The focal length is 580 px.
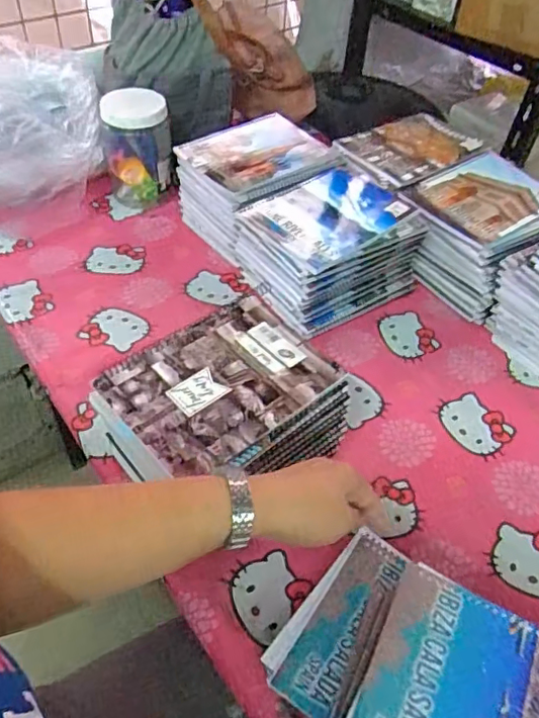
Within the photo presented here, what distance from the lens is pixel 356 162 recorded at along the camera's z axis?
836 millimetres

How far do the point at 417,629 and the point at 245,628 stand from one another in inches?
6.68

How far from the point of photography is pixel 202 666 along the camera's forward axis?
538mm

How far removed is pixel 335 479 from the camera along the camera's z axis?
438 mm

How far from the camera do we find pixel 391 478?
0.626 m

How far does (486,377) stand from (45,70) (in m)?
0.779

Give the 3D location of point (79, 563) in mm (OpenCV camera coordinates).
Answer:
(-119, 128, 358)

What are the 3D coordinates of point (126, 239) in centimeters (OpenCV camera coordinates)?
(-21.6, -18.1, 87.2)

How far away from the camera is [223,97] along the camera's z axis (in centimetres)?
96.8

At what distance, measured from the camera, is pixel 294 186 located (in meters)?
0.798

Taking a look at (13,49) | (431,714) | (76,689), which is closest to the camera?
(431,714)

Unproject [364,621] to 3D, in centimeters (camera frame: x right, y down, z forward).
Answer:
(7.7, 21.3, 46.7)

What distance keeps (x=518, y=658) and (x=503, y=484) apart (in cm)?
24.4

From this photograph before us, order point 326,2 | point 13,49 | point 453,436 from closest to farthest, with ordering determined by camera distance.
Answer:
point 453,436, point 13,49, point 326,2

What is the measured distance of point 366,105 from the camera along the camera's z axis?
1090mm

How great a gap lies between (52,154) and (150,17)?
0.286 meters

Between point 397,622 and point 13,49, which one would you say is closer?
point 397,622

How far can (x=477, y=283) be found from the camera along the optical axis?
756mm

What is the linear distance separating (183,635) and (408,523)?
24.8 cm

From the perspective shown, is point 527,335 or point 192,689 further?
point 527,335

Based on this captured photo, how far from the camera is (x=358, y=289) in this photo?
76.9 centimetres

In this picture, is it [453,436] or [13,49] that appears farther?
[13,49]

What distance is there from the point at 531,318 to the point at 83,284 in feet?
1.929
